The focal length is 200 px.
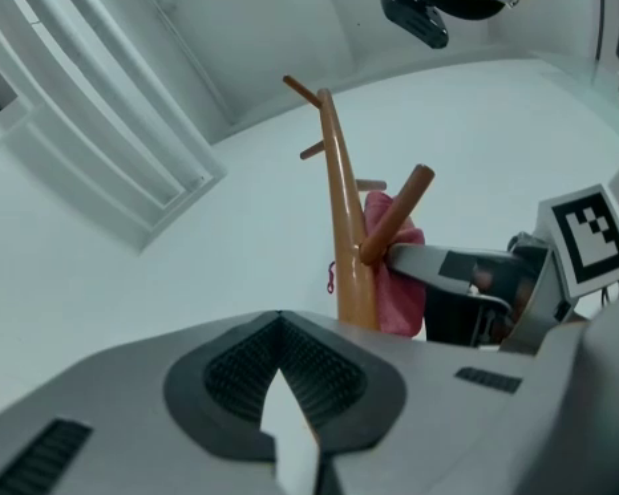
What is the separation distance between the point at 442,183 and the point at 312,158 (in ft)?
1.553

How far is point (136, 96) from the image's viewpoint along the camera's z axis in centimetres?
47.7

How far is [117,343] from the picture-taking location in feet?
1.961

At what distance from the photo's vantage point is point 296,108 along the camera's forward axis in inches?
42.13

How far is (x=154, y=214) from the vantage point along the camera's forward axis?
94.1cm

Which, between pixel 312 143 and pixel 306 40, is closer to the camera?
pixel 312 143

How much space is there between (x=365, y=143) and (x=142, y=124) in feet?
3.171

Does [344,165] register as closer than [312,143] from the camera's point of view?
Yes

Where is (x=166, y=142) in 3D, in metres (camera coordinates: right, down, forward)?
(-0.657, -0.477, 0.700)

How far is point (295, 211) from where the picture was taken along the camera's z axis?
0.642 metres

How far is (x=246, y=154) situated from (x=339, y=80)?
3.883ft

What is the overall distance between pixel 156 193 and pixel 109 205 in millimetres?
288

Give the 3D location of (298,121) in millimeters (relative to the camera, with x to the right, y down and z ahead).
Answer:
(-45, -688, 962)

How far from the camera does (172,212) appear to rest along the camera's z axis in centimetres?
90.9

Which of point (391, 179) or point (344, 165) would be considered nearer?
point (344, 165)

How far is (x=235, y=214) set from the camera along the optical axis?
2.418 feet

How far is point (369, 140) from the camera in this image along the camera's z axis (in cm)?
69.1

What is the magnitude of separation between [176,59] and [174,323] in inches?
71.87

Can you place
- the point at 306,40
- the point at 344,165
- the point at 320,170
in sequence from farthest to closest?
the point at 306,40 > the point at 320,170 > the point at 344,165

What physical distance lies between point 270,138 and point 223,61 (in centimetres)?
113.8

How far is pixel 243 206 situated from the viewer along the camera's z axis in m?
0.745

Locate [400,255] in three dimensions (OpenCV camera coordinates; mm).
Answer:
(77, 8, 168)

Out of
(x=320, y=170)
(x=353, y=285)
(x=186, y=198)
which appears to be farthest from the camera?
(x=186, y=198)
